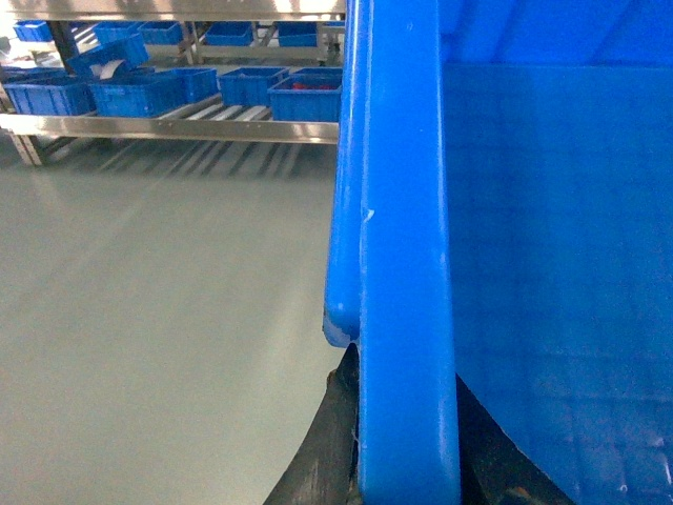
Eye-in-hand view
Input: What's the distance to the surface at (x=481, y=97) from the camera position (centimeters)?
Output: ~27.3 centimeters.
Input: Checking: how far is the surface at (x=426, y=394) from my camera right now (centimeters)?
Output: ~6.4 centimeters.
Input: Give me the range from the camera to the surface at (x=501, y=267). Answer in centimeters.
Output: ~24.0 centimeters.
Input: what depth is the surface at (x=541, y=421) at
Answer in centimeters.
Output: ~21.1 centimeters.
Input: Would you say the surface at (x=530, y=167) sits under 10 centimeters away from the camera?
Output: No.
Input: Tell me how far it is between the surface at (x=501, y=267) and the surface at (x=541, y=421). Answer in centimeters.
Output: ~8.3 centimeters.
